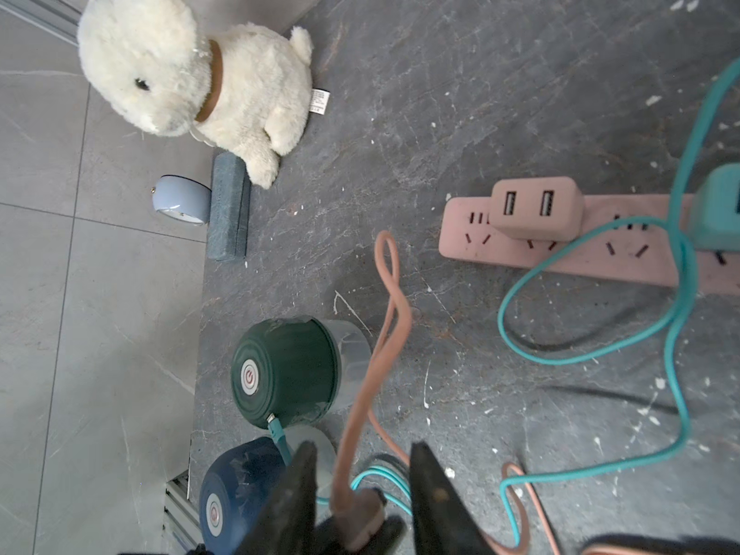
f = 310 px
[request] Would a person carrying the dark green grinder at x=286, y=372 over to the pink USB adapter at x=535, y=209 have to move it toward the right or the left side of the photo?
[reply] right
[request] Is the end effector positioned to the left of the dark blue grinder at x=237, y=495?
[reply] no
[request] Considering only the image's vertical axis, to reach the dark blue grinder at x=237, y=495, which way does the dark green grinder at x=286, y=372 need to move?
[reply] down
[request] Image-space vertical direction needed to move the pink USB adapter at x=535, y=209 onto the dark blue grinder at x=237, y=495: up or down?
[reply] down
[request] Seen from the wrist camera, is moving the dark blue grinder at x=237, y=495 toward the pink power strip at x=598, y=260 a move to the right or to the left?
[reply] right
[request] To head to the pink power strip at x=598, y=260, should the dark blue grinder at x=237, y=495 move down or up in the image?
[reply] up
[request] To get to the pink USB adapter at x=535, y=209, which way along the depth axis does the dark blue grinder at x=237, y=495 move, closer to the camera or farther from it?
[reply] closer
